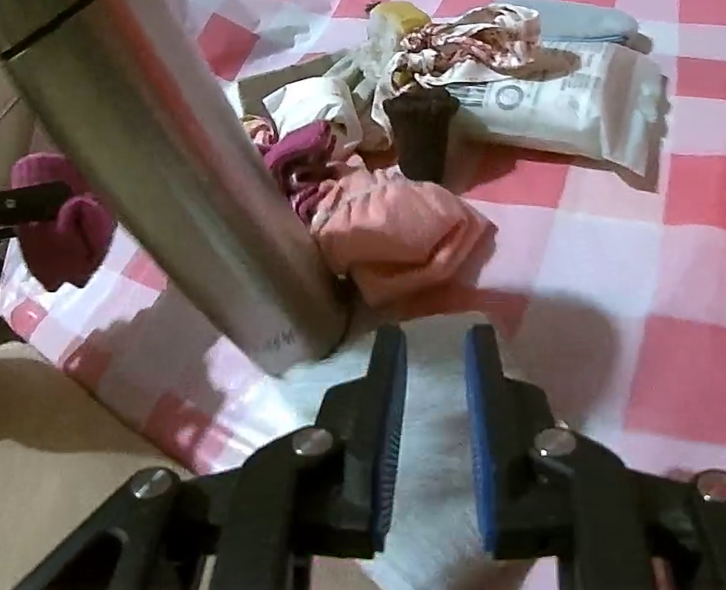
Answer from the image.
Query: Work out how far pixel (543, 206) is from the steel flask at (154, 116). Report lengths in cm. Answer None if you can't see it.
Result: 19.5 cm
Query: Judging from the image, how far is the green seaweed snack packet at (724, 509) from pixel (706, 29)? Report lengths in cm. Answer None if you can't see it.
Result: None
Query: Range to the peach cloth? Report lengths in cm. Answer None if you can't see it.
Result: 23.8 cm
